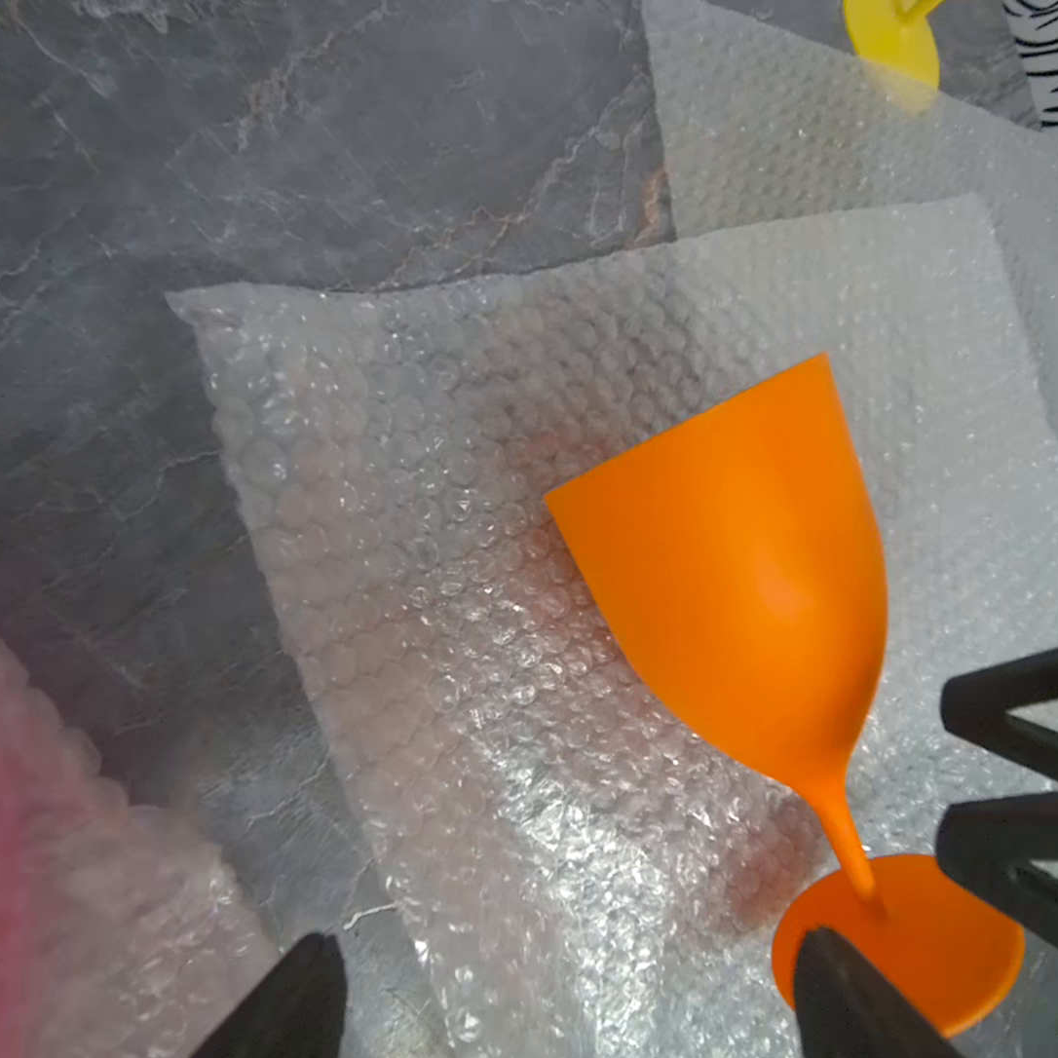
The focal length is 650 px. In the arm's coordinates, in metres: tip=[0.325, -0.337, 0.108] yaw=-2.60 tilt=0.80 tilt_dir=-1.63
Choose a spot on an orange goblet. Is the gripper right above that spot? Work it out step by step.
Orange goblet: pixel (740, 577)
Going straight down, the gripper lands at: (394, 844)
Offset right in the image ≈ 0.060 m
Offset up in the image ≈ 0.062 m
Image right, in the arm's axes = (cos(yaw), sin(yaw)) = (cos(-2.60), sin(-2.60)) = (-0.857, -0.516)
Image up, in the arm's axes = (-sin(yaw), cos(yaw)) = (0.516, -0.857)
Move = offset right × image right + offset up × image up = 0.060 × (-0.857, -0.516) + 0.062 × (0.516, -0.857) = (-0.019, -0.084) m
Goal = tip + move = (0.325, -0.337) + (-0.019, -0.084) = (0.306, -0.421) m
Distance to move = √((-0.019)² + (-0.084)²) = 0.086 m
Lined up (within 0.02 m)? 0.086 ≥ 0.02, so no
